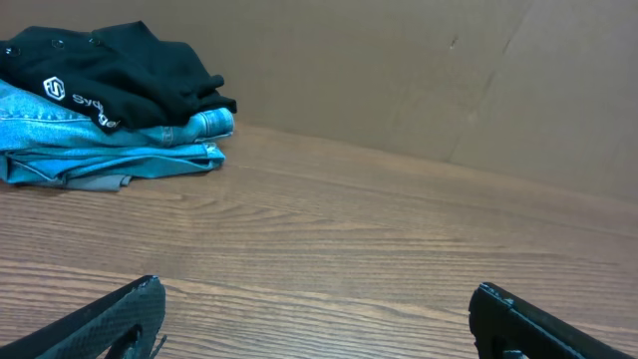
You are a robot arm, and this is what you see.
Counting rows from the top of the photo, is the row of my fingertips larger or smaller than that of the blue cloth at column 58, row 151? Larger.
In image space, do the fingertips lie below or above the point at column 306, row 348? Above.
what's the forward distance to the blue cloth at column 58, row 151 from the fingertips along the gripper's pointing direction About 22.7 centimetres.
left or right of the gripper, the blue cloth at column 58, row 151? Left.
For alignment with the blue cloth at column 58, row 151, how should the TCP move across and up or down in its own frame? Left 26.0 centimetres / down 4.2 centimetres.
